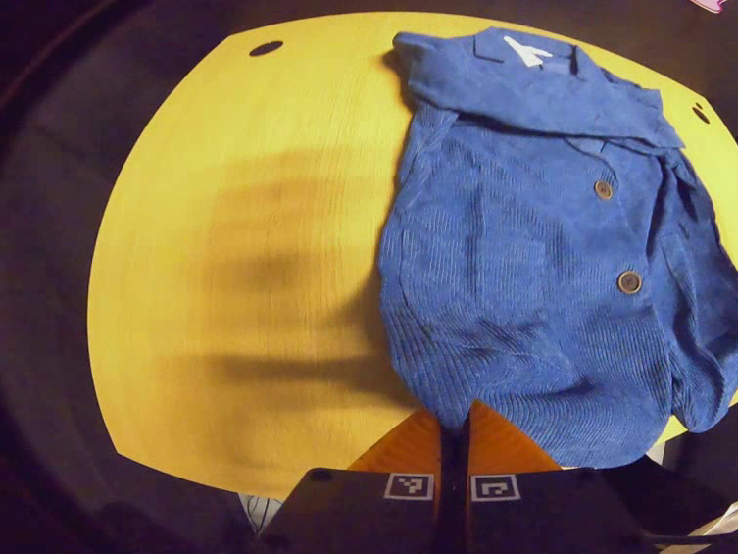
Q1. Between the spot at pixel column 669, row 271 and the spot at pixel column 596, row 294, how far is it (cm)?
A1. 12 cm

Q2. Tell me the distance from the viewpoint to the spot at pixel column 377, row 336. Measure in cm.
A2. 20 cm

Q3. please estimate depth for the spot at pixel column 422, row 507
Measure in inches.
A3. 2 in

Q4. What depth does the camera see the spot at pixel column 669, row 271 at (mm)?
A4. 195 mm

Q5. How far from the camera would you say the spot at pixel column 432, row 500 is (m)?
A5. 0.06 m

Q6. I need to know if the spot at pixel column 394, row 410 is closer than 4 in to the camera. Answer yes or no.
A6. No

